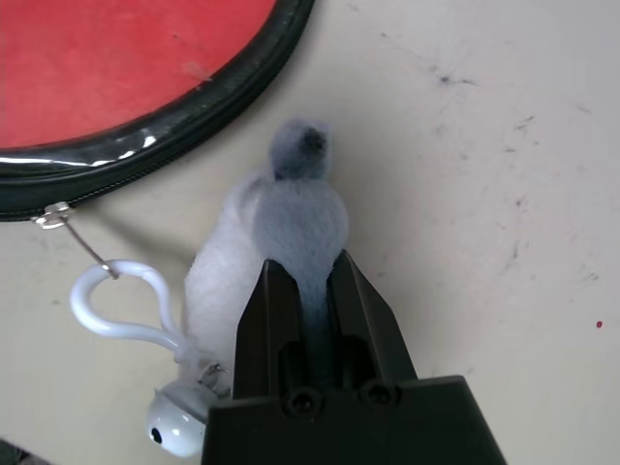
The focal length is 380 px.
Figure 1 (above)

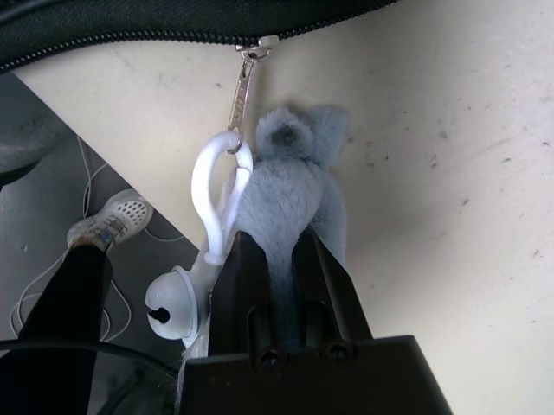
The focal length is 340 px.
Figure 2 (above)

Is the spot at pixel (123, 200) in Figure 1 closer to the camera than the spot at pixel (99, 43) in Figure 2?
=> nope
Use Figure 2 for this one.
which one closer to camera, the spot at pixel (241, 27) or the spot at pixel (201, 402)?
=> the spot at pixel (201, 402)
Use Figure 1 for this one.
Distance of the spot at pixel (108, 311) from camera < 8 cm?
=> nope
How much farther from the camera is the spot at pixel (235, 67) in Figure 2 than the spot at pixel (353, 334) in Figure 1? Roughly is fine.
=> 4 cm
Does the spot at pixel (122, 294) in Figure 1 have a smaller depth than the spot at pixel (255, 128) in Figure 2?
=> nope
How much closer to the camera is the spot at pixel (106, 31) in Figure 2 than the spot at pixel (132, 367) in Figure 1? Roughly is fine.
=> 5 cm
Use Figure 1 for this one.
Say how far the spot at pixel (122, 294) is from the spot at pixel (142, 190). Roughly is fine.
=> 5 cm
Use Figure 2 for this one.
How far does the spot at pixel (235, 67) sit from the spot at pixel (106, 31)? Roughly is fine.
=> 5 cm
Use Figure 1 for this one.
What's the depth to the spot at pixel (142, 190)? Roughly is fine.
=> 16 cm
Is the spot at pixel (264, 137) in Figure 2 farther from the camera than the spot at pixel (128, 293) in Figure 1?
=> nope
